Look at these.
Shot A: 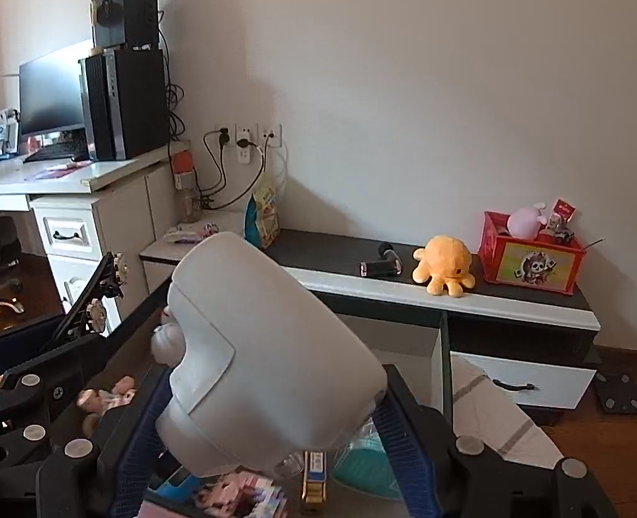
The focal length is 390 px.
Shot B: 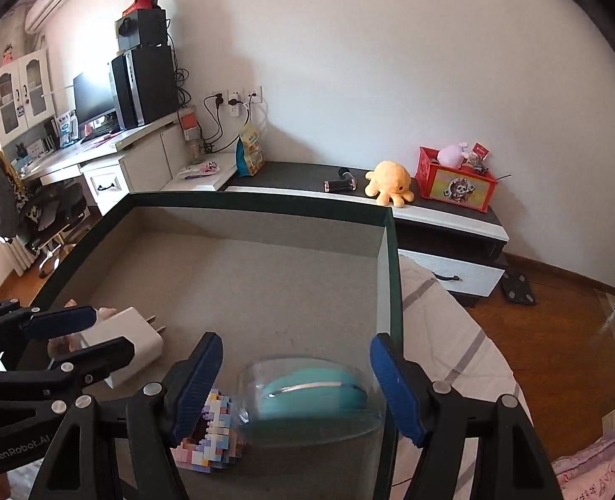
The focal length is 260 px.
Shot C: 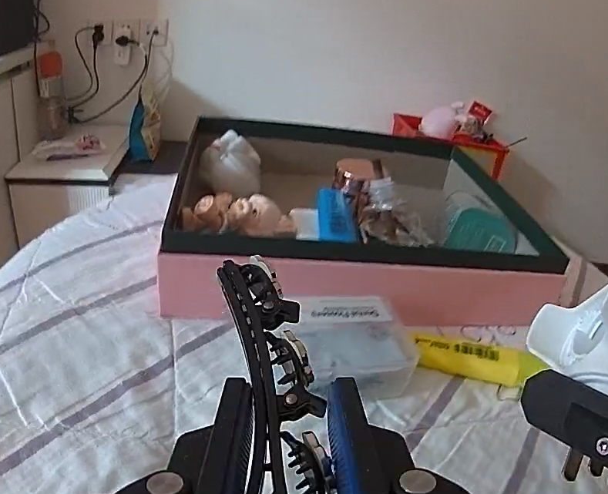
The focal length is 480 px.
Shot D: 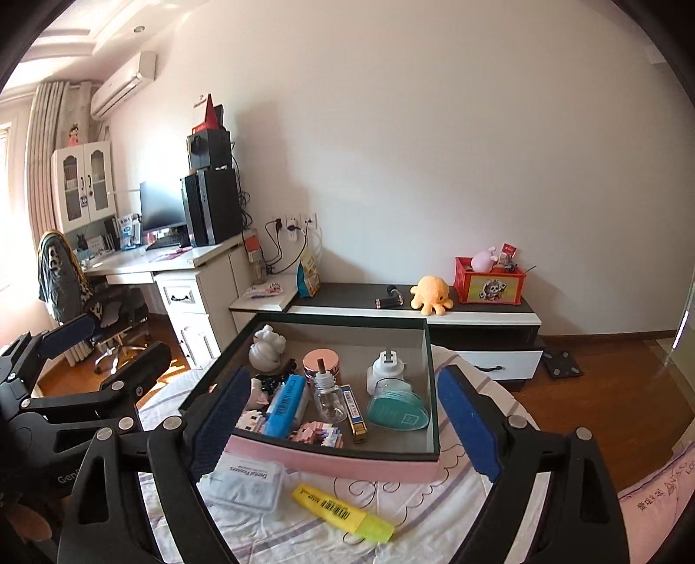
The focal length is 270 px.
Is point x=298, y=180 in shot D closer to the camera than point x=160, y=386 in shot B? no
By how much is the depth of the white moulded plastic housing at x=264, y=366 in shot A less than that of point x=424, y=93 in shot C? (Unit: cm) 135.9 cm
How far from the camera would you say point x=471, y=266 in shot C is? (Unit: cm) 28.7 cm
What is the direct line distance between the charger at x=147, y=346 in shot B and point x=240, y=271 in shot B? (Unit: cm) 10.6 cm
